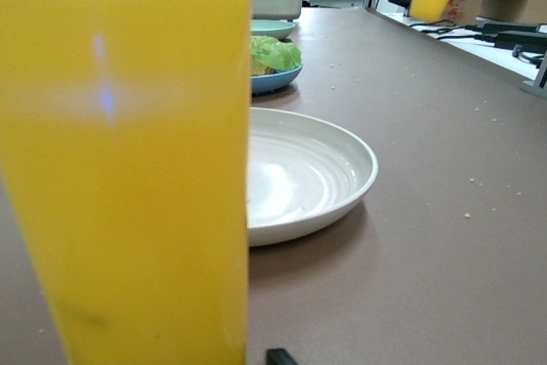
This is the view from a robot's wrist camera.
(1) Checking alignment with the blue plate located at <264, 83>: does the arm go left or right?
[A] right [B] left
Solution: [A] right
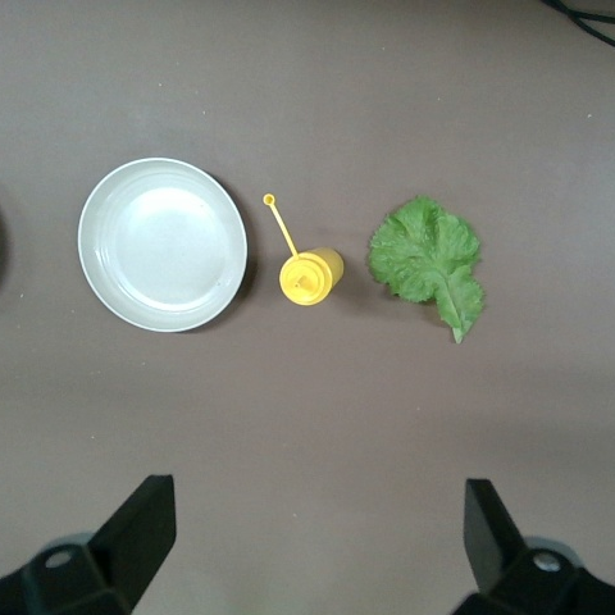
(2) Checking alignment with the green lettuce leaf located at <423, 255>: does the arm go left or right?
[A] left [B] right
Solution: [B] right
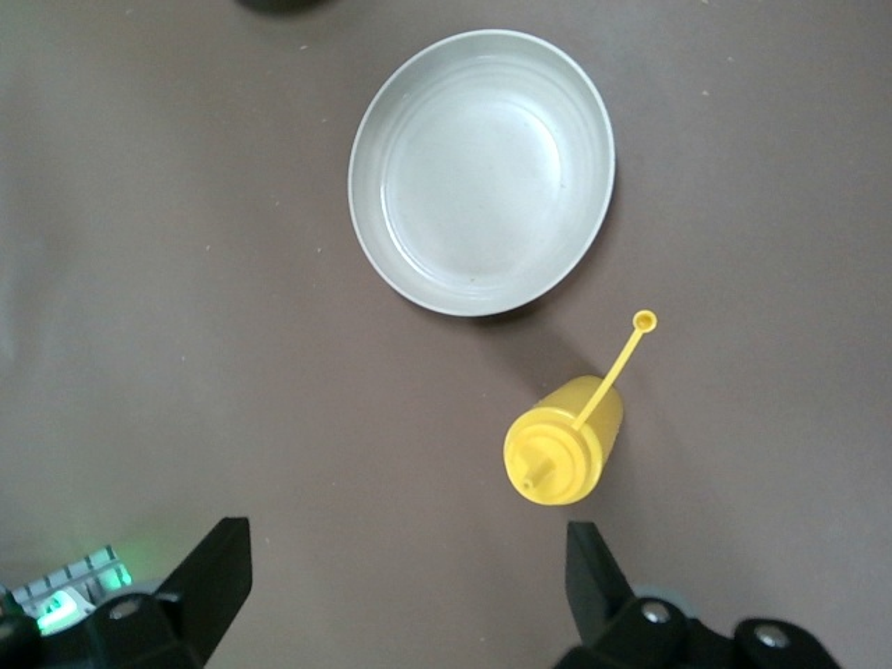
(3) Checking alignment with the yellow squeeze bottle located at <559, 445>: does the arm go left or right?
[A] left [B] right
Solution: [B] right
